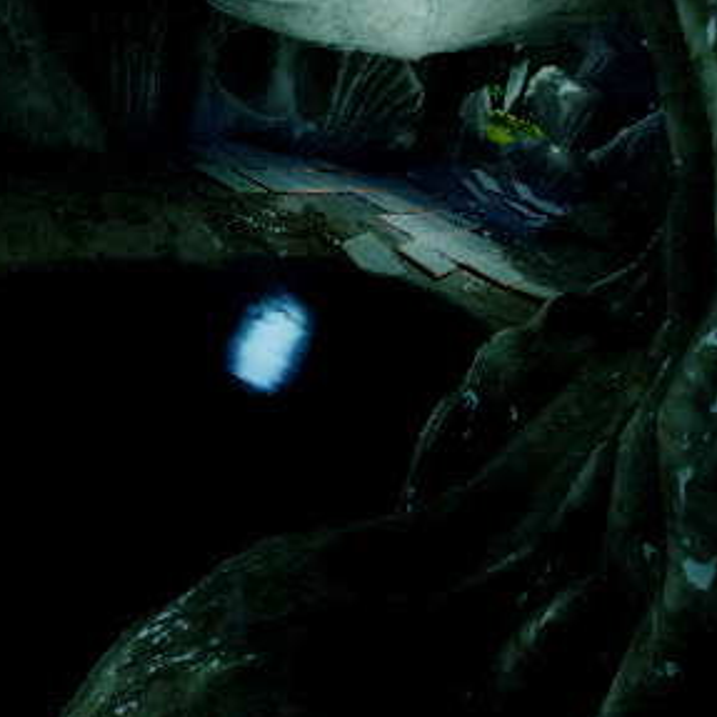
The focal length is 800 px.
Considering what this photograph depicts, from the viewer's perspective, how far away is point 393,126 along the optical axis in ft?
48.2

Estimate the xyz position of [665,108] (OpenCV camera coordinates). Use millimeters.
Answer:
(387, -313, 945)

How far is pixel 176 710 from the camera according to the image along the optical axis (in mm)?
1212

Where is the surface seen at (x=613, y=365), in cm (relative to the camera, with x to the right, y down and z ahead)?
(95, 2, 281)

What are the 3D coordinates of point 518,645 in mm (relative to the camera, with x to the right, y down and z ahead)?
(258, 449, 1231)

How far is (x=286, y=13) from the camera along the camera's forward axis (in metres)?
6.75

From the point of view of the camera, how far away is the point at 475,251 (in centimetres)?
1328

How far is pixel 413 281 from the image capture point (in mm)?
11255

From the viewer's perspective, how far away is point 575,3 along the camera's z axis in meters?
6.88

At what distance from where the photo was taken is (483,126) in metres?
20.7

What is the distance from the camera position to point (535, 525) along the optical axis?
171 cm

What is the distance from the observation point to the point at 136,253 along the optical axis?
8.34 metres
